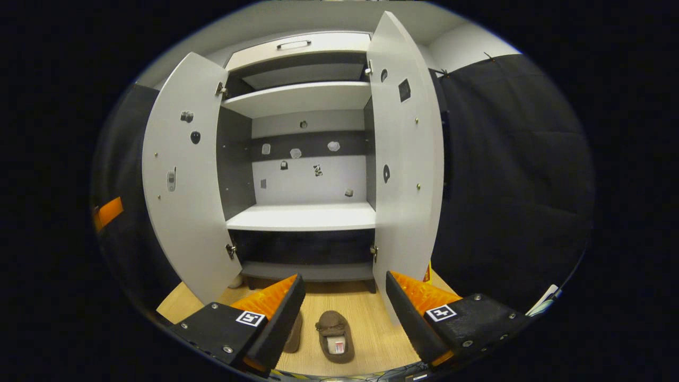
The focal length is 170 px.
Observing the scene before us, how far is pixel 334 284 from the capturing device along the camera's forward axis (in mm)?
585

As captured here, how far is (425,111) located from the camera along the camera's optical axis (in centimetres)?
16.9

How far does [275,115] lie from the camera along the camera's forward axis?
63.7 cm

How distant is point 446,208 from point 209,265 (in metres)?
1.25

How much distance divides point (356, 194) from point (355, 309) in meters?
0.52

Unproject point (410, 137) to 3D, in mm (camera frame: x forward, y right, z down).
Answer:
(223, 105, -97)

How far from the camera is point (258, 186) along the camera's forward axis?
28.02 inches

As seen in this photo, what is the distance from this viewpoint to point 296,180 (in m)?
0.71

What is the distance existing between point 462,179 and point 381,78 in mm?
893

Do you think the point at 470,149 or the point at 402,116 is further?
the point at 470,149

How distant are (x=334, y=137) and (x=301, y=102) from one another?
22.6 cm

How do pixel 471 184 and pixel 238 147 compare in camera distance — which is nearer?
pixel 238 147

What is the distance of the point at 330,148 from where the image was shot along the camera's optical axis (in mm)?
680

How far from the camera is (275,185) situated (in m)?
0.71

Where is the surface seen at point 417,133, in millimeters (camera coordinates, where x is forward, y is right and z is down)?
(201, 107, -96)

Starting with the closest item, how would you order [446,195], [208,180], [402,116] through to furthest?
1. [402,116]
2. [208,180]
3. [446,195]

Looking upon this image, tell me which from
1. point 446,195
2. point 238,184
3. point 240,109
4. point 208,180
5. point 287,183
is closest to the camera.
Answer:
point 208,180

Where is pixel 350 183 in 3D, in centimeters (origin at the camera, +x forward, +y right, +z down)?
(71.4, 4.5, -5.7)

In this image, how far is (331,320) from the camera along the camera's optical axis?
0.36 m

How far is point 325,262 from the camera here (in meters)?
0.55

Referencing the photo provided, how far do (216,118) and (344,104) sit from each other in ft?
1.52

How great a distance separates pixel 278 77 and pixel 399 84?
574mm

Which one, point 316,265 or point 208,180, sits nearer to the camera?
point 208,180
